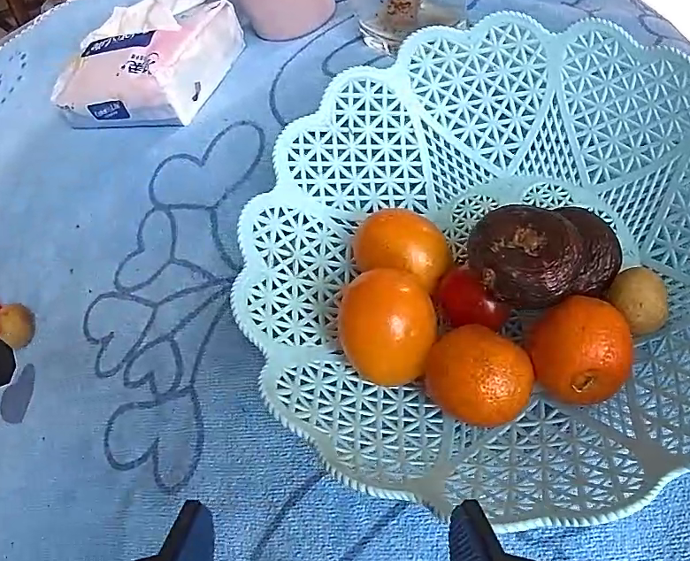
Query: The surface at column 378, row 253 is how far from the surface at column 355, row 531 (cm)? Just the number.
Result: 10.7
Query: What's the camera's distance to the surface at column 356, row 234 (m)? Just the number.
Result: 0.223
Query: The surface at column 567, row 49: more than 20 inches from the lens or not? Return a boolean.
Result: false
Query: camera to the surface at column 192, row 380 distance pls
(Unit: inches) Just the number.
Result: 9.5
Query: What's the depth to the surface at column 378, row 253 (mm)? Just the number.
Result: 213
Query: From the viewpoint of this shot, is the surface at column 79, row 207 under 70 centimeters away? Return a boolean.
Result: true
